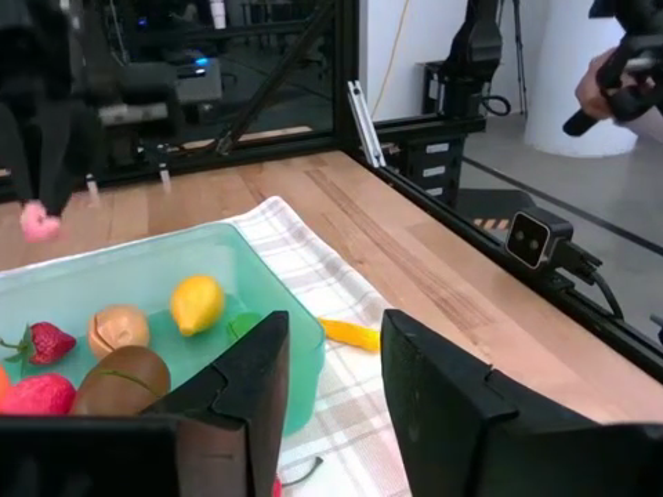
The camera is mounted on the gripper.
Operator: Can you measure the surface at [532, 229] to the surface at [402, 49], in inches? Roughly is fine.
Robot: The Euclidean distance from the surface at [532, 229] to the surface at [402, 49] measures 136 in.
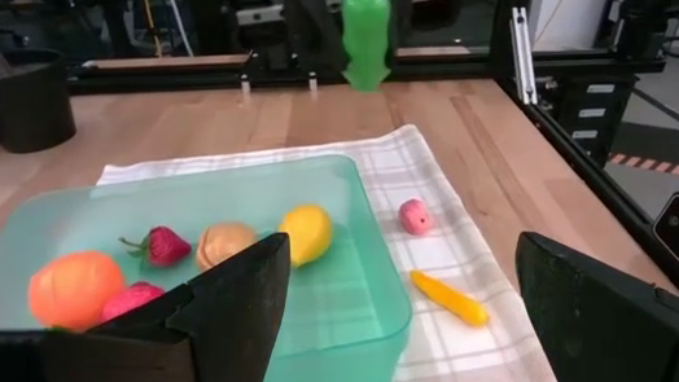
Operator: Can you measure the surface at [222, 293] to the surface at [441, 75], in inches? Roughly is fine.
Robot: The Euclidean distance from the surface at [222, 293] to the surface at [441, 75] measures 27 in.
